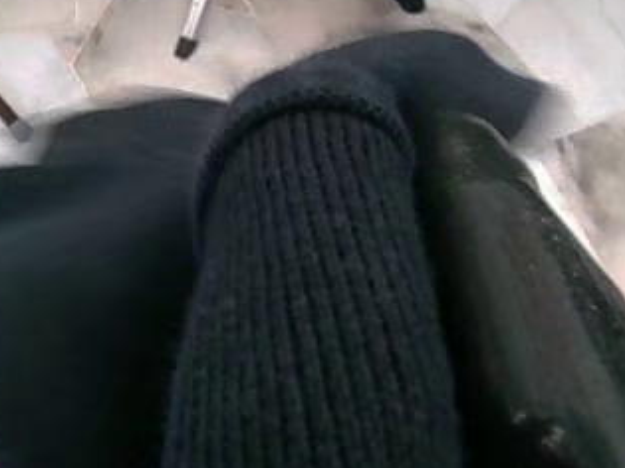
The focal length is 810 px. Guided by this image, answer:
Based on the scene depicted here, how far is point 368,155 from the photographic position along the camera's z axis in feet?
0.22

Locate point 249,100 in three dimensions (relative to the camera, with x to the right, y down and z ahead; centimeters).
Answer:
(-0.6, -1.2, 7.1)

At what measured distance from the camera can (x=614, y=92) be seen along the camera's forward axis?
129.3 centimetres

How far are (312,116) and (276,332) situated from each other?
1.9cm

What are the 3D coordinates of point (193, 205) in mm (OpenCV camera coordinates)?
(-11, -3, 72)

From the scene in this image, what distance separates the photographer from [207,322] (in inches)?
2.45

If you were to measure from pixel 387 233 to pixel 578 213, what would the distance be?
115.4 centimetres

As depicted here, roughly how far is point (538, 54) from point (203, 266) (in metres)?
1.34

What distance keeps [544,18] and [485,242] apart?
1.40 meters

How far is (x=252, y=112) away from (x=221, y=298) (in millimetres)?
17

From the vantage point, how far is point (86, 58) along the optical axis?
119.1 centimetres

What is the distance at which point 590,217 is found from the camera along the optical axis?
115.6 centimetres

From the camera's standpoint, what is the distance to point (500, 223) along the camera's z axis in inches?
2.77

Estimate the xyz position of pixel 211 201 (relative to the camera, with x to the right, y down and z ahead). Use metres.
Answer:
(-0.009, -0.003, 0.069)

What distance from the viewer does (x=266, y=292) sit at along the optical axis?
6.0 cm

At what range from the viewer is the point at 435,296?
0.220 feet

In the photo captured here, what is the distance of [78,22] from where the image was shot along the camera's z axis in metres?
1.23
